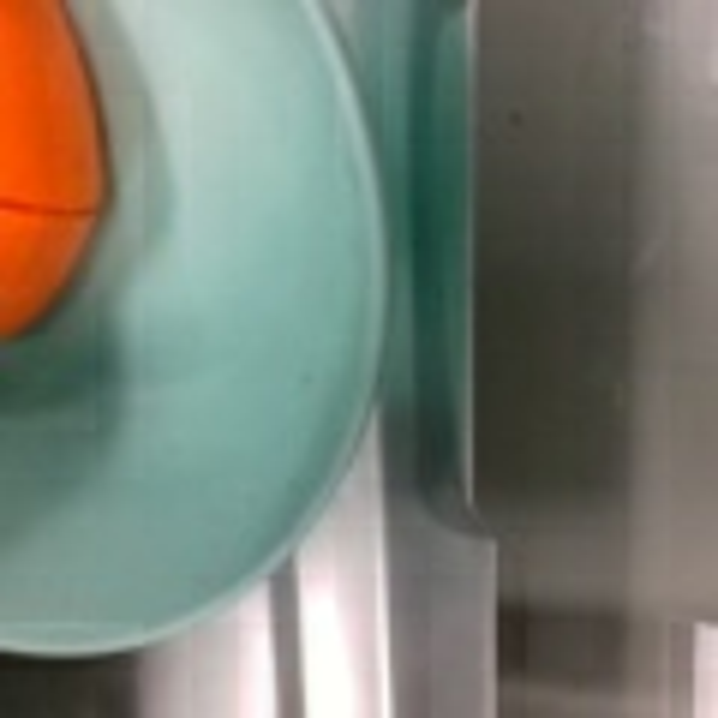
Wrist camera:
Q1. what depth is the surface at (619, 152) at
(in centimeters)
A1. 21.2

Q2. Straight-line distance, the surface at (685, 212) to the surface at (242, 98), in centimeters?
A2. 10.9

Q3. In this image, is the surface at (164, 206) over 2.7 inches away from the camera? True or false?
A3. true

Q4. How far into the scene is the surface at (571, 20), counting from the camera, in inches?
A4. 8.1

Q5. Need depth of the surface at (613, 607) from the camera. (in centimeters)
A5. 24.8

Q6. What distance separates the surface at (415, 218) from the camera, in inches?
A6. 6.3

